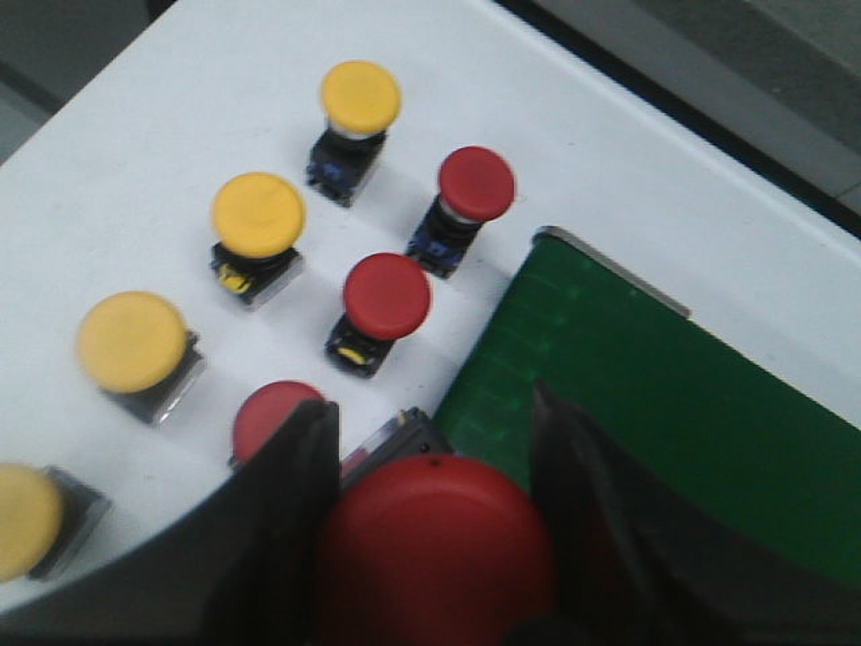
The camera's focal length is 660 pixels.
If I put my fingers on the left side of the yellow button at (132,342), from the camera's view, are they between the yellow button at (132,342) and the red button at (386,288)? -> no
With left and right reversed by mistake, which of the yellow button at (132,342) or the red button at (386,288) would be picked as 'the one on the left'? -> the red button
